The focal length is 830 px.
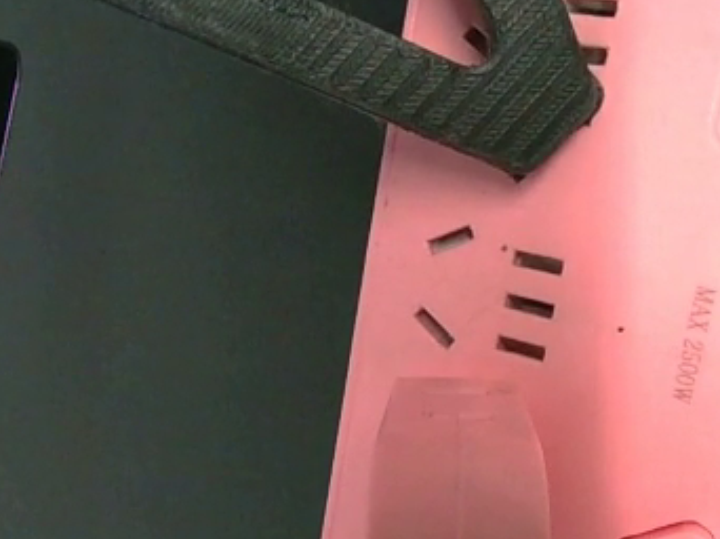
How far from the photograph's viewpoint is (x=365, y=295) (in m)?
0.130

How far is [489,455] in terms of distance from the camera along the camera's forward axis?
0.267 ft

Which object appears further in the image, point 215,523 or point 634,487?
point 215,523

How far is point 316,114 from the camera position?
22.0 centimetres

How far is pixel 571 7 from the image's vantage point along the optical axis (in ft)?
0.369

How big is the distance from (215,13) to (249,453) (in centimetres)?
15.6

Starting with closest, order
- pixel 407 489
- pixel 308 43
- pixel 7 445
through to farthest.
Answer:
pixel 407 489 → pixel 308 43 → pixel 7 445

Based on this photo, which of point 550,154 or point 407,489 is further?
point 550,154

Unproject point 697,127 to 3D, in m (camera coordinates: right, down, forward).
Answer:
(0.044, -0.018, 0.104)

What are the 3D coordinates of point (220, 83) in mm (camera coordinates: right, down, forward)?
(-38, -52, 240)

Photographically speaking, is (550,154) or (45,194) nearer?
(550,154)

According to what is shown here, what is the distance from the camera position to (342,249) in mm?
214

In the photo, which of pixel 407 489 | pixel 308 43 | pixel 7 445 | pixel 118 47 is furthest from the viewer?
pixel 7 445

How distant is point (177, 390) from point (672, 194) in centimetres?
17.6

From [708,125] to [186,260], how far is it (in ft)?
0.563

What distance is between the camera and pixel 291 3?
10.0 centimetres

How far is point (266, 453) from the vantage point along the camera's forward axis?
228 mm

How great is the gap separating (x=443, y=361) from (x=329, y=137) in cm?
10.7

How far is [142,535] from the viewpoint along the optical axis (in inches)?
10.08

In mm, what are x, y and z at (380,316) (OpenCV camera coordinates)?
(3, 7, 127)

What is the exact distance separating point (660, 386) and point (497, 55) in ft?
0.159

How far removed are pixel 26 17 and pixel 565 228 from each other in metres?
0.236

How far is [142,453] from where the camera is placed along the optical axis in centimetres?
25.6
